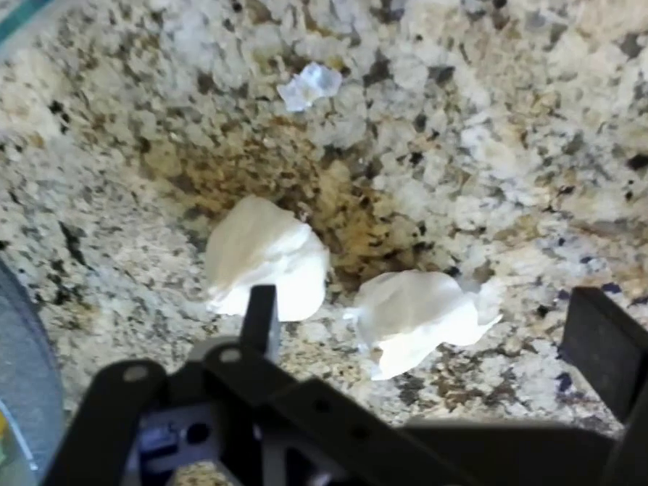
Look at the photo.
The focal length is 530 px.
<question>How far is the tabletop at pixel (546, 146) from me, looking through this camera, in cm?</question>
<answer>Around 21.4 cm</answer>
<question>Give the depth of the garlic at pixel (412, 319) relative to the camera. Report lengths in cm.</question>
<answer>Around 22.6 cm</answer>
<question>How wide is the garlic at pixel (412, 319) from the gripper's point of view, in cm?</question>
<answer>Around 3.5 cm</answer>
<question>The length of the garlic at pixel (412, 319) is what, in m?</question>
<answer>Around 0.071 m</answer>
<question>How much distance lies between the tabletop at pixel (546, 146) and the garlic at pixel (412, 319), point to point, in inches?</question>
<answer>Around 3.5 in</answer>
